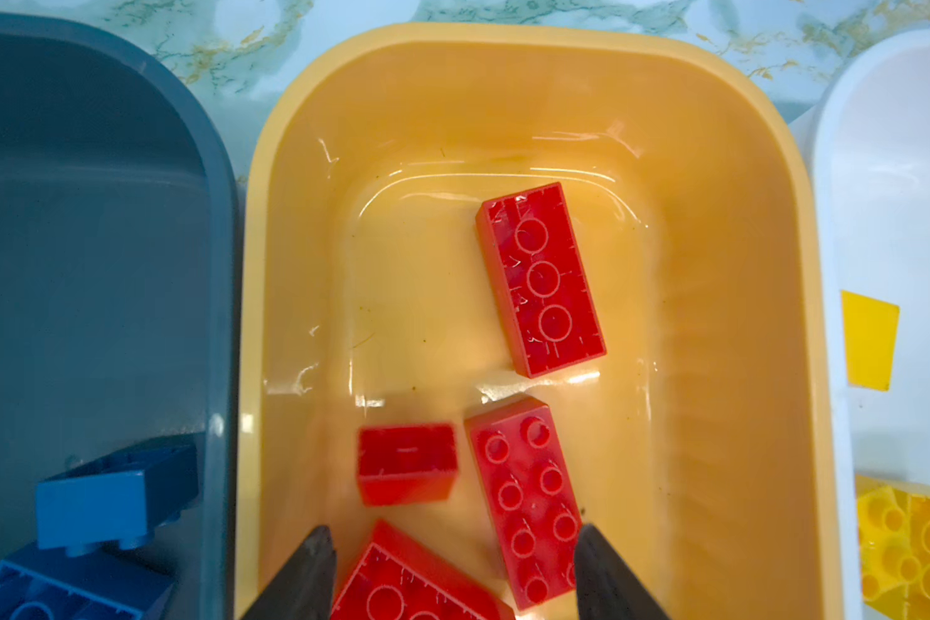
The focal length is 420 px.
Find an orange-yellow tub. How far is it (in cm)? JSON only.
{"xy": [436, 117], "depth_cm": 15.0}
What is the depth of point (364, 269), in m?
0.174
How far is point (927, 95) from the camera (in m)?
0.151
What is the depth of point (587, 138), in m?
0.166
